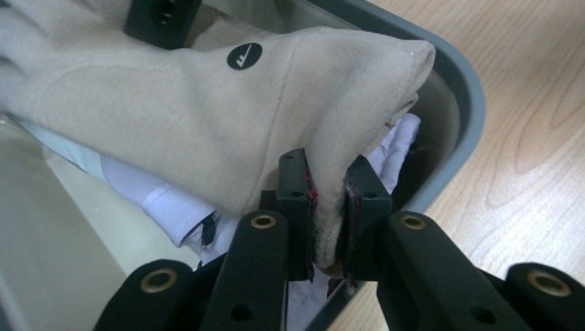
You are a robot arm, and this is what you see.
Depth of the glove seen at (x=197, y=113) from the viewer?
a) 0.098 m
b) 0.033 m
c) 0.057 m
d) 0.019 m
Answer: a
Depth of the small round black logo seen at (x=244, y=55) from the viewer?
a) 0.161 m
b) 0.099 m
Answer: b
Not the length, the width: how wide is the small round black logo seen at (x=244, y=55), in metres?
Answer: 0.012 m
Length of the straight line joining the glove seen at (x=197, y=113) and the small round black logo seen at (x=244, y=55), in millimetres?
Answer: 25 mm
